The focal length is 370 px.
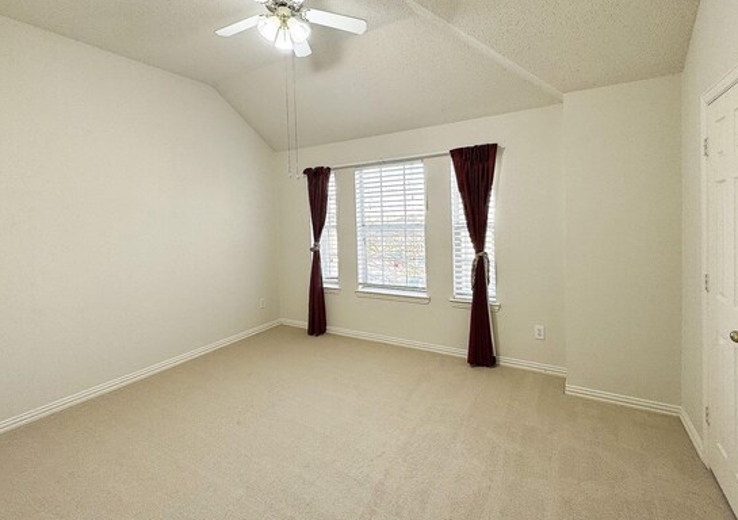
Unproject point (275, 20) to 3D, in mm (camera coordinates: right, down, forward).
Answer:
(-552, -1413, 2091)

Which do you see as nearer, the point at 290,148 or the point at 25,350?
the point at 25,350

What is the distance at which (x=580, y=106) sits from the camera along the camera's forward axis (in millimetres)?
2732

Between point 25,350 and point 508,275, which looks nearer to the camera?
point 25,350

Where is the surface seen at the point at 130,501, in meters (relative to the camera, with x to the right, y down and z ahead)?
(-1.21, 1.22, 1.90)

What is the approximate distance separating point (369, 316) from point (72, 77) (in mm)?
3523

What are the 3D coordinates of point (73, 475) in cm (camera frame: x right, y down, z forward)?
(-166, 121, 210)

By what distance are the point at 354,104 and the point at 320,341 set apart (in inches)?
105

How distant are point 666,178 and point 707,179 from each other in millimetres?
538

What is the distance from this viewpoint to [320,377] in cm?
336

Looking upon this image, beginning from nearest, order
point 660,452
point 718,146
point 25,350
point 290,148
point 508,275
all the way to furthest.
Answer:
point 718,146 → point 660,452 → point 25,350 → point 508,275 → point 290,148

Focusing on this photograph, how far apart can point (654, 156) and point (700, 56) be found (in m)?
0.65

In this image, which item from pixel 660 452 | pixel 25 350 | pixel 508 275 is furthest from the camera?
pixel 508 275

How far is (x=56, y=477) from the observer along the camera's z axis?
6.86 feet

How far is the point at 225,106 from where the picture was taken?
4112 mm

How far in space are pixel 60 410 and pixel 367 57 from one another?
3.77 meters

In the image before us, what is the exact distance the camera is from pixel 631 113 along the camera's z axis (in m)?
2.56

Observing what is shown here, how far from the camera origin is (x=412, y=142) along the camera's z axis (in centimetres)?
386

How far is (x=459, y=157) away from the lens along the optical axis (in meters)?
3.49

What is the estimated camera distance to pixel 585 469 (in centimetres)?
207

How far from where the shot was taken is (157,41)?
9.55 feet

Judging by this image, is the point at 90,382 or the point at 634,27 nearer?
the point at 634,27

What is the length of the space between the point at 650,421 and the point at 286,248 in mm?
4060
